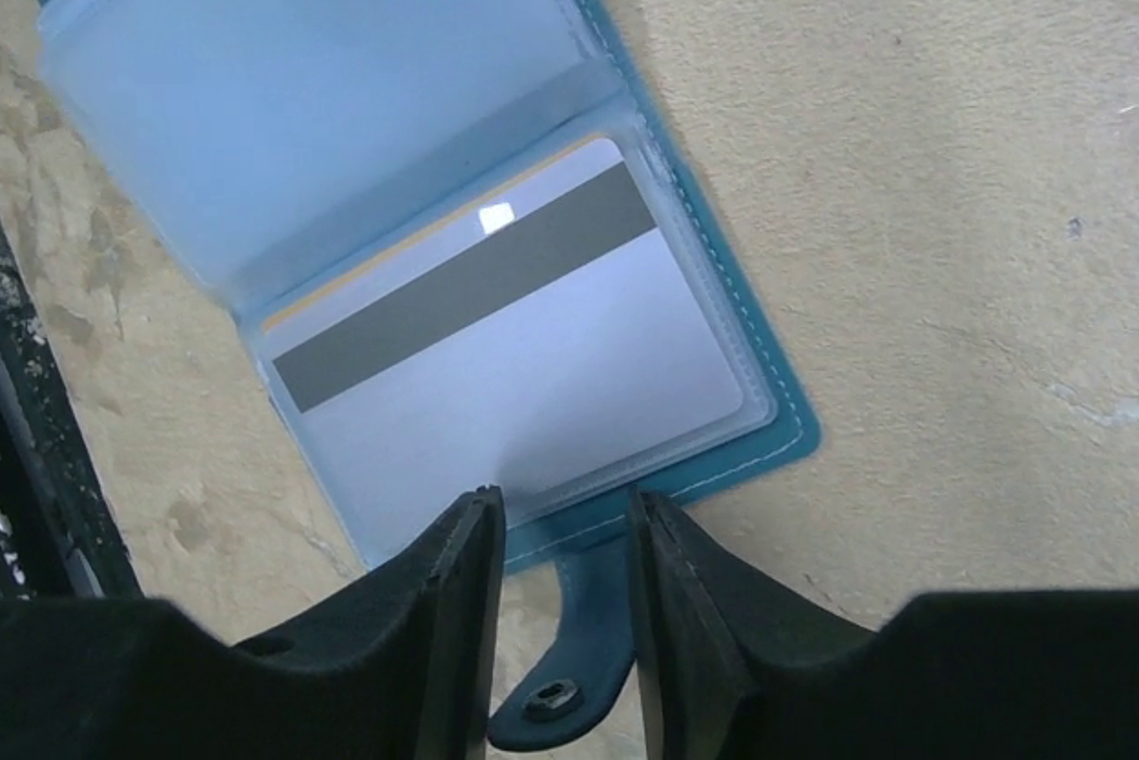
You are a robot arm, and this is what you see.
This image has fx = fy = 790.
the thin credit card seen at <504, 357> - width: 6 cm
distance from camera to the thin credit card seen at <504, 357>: 15 cm
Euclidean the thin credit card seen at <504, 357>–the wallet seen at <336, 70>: 6 cm
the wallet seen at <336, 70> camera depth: 14 cm
